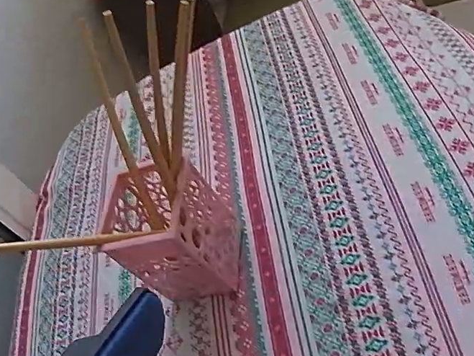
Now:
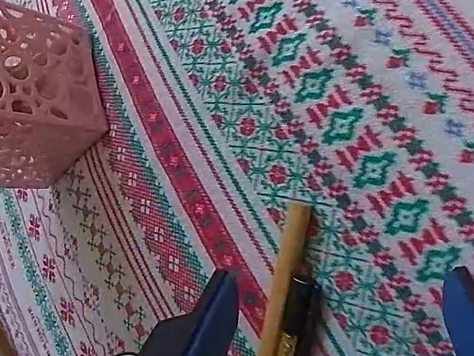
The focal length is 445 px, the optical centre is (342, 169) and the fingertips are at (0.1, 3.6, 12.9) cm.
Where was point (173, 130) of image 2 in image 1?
[283, 312]
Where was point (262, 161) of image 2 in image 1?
[329, 347]
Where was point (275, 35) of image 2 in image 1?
[358, 290]
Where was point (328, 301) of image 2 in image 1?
out of view
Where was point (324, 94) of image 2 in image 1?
[372, 327]
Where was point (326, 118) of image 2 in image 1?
[369, 339]
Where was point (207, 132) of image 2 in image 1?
[303, 322]
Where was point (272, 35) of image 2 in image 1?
[357, 290]
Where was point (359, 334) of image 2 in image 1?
out of view
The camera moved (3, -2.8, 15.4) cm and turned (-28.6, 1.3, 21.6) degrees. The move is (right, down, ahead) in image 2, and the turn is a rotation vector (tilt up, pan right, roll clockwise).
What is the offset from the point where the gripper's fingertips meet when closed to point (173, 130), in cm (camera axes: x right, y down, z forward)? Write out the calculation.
Match in image 1: (283, 312)
Lens distortion: too large to triangulate
Estimated depth: about 17.0 cm
Right of the camera: about -6.8 cm
Down from the camera: about -1.6 cm
Offset = (right, down, depth) - fingertips = (-6.8, -1.6, 17.0) - (0.1, 3.6, 12.9) = (-6.9, -5.2, 4.1) cm
Is that point where the fingertips would close? no
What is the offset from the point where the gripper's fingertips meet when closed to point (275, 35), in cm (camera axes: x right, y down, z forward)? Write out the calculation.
Match in image 1: (358, 290)
Lens distortion: too large to triangulate
Estimated depth: about 15.2 cm
Right of the camera: about -2.4 cm
Down from the camera: about -4.8 cm
Offset = (right, down, depth) - fingertips = (-2.4, -4.8, 15.2) - (0.1, 3.6, 12.9) = (-2.5, -8.4, 2.3) cm
Is that point where the fingertips would close? no
